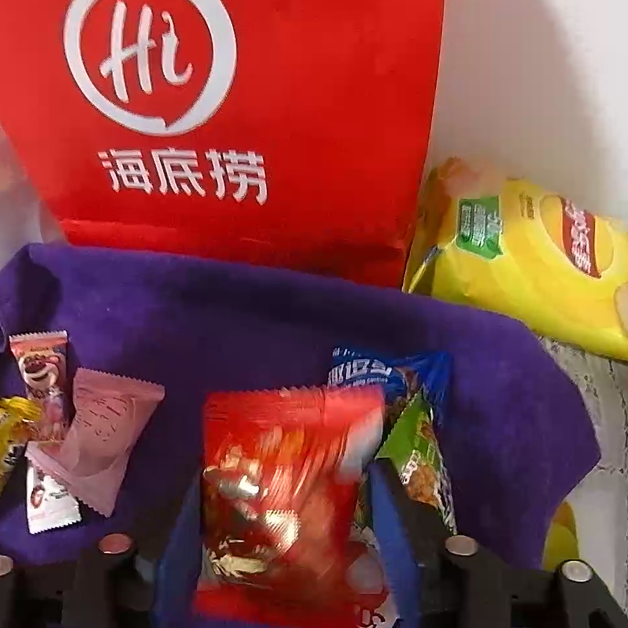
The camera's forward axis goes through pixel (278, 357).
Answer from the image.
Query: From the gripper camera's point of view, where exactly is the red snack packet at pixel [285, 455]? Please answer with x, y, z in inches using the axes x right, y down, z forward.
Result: 0.0, 0.9, 3.8
